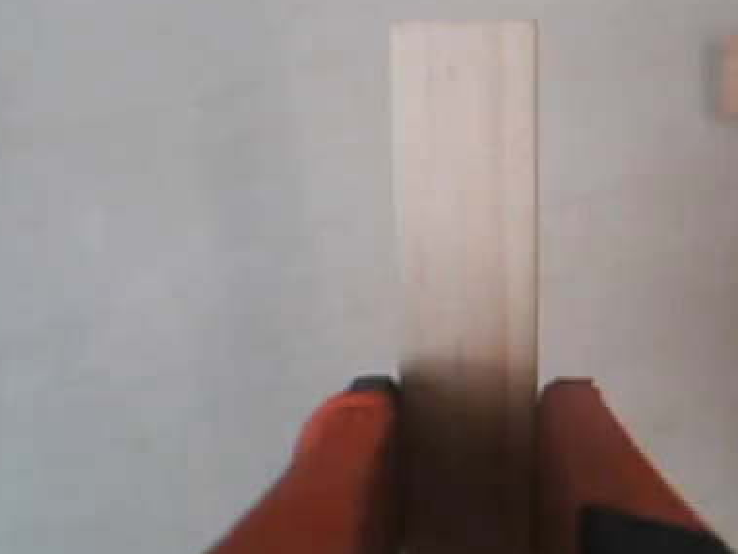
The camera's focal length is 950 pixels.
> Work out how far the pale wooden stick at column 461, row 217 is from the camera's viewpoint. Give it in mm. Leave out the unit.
104
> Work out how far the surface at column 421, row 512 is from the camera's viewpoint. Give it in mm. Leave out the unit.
86
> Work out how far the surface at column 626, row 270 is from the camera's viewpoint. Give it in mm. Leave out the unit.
210
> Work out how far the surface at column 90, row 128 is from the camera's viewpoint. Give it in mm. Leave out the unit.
202
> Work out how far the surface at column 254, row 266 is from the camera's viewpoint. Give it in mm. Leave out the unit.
206
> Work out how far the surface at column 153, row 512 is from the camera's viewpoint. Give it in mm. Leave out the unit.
208
